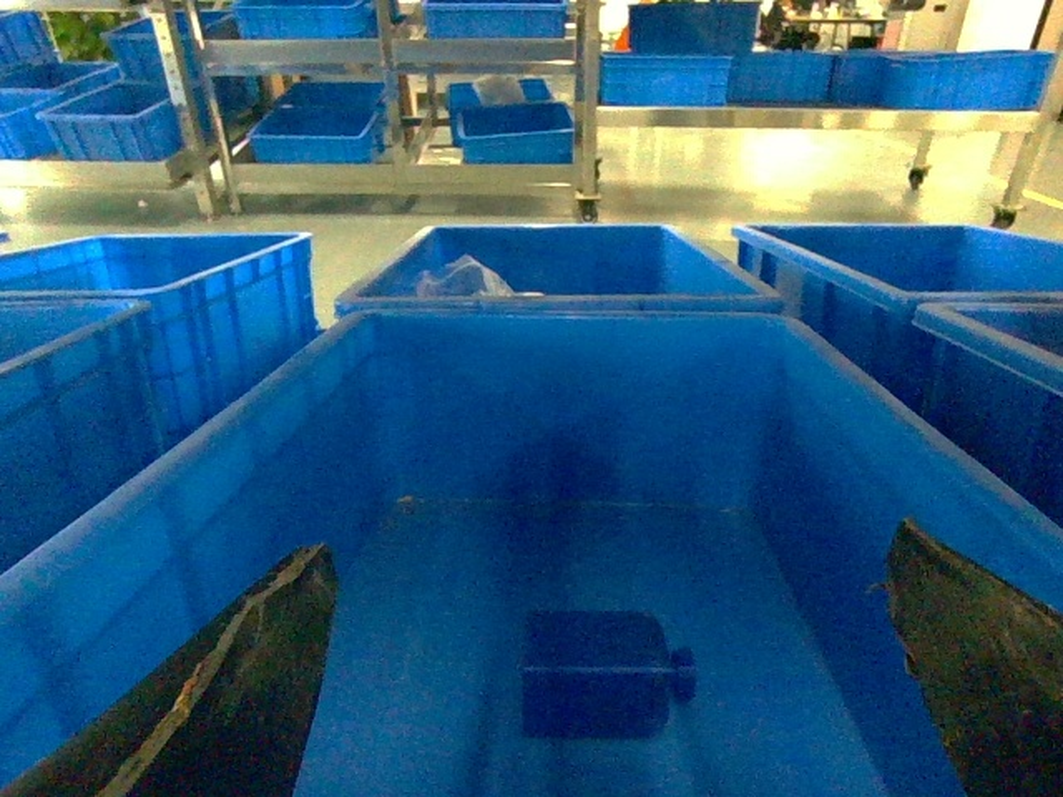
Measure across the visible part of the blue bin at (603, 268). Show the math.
Physical size ~ 33.3 cm
Endpoints: (379, 271), (736, 267)
Apparent size = sqrt((736 - 379)**2 + (271 - 267)**2) = 357 px
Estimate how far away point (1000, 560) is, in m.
0.23
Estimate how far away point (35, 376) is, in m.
0.40
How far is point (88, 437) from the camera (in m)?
0.45
